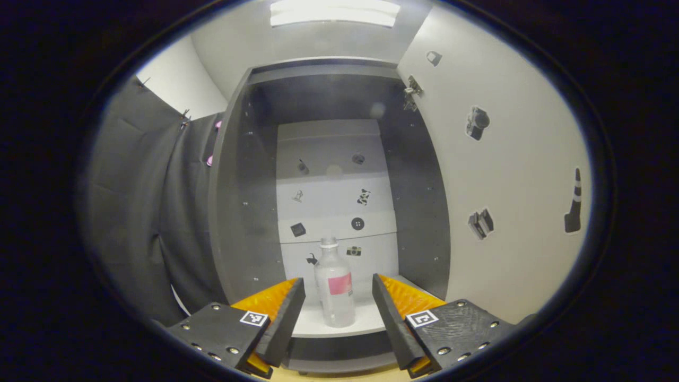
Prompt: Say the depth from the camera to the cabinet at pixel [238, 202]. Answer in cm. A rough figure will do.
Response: Roughly 26 centimeters.

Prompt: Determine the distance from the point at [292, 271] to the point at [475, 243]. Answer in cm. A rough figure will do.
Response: Around 50 centimeters.

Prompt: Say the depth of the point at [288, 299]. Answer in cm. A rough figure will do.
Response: 10 centimeters or so.

